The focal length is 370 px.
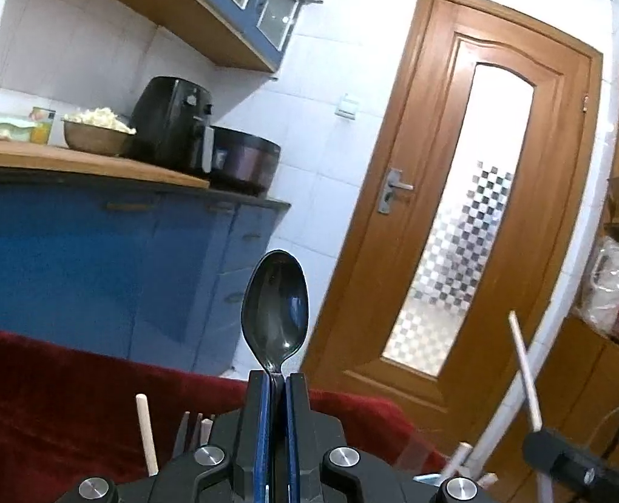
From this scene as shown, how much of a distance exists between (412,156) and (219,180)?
73.0cm

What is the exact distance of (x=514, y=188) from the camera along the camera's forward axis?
4.235 ft

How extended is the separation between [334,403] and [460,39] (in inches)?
58.80

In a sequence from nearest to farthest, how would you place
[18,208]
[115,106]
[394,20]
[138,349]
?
[18,208] → [138,349] → [115,106] → [394,20]

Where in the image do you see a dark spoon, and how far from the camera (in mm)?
[275,309], 127 mm

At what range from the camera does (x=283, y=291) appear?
0.432ft

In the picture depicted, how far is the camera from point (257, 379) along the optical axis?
111 mm

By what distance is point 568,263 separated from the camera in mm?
1233

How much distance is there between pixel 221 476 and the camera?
0.230 feet

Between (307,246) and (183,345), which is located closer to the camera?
(183,345)

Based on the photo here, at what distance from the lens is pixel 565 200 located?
4.037 ft

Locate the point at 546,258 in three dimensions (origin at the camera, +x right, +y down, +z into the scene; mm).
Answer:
(933, 5, 1265)

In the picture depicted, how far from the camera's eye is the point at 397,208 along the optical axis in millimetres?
1414

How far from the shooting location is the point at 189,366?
1.18m

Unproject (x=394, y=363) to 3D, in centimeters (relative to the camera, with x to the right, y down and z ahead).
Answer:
(35.1, 44.8, 144.9)

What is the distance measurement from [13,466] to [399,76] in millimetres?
1587

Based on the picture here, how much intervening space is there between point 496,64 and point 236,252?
128.6cm

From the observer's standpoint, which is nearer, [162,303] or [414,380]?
[162,303]

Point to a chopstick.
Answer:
[149,435]
